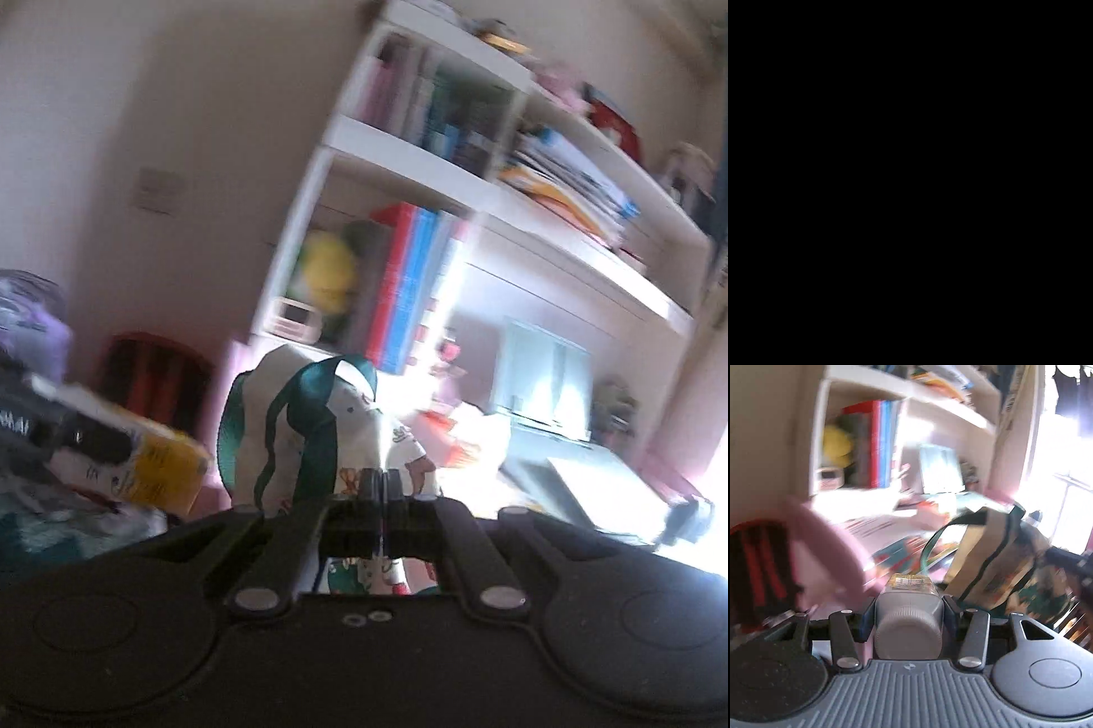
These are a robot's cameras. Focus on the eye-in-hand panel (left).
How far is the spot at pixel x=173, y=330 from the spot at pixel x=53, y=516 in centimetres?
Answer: I get 45.6 centimetres.
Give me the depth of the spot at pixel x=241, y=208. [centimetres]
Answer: I'd say 77.4 centimetres.
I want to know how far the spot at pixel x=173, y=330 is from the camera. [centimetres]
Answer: It's roughly 79.4 centimetres from the lens.
